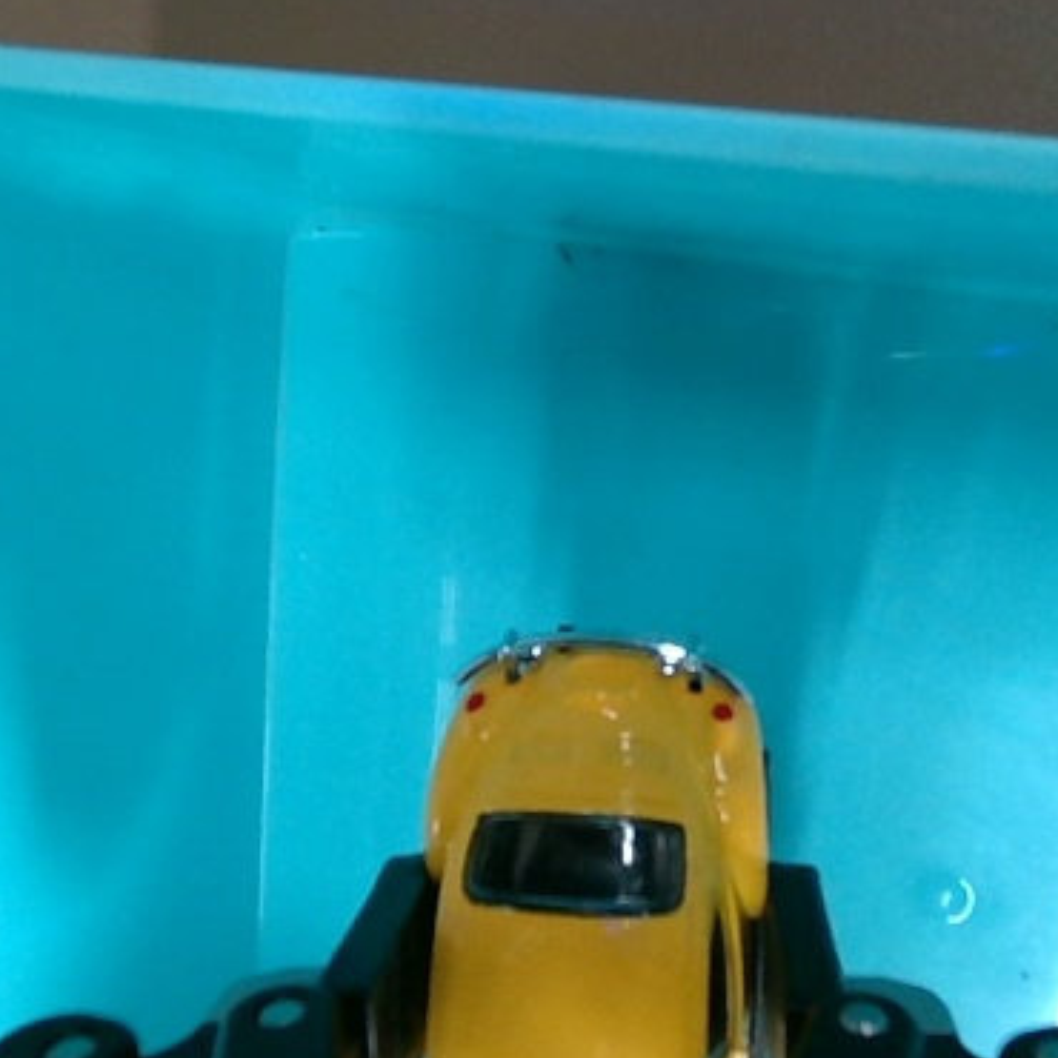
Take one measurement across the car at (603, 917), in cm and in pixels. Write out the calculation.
Physical size ≈ 4.1 cm
Edge pixels: (436, 917), (759, 917)
Size in pixels = 759 - 436 = 323 px
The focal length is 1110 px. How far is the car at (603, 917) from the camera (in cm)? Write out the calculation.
Distance from the camera = focal length · physical size / size in pixels = 1110 · 4.1 / 323 = 14.1 cm
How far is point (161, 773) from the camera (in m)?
0.22
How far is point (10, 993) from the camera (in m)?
0.19
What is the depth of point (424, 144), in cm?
14.6
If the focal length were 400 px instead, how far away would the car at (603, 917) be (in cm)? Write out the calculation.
Distance from the camera = focal length · physical size / size in pixels = 400 · 4.1 / 323 = 5.1 cm
